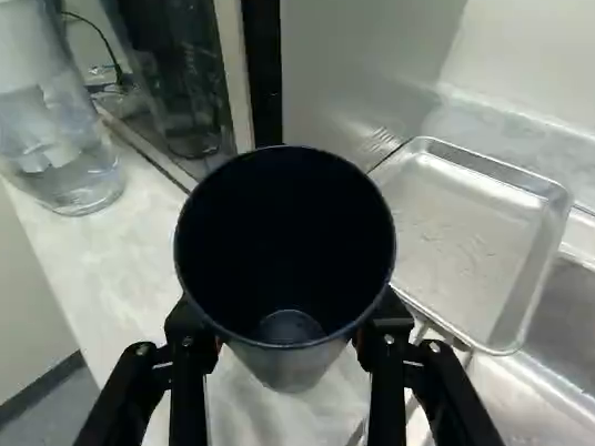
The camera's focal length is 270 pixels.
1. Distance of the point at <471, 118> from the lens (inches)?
About 17.8 inches.
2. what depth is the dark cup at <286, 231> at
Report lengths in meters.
About 0.158 meters.
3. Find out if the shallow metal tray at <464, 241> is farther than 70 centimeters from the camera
No.
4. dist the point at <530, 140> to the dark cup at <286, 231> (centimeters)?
About 46.7 centimeters.
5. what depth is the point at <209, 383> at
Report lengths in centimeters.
About 23.6 centimeters.
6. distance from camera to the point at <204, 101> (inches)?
About 8.6 inches.
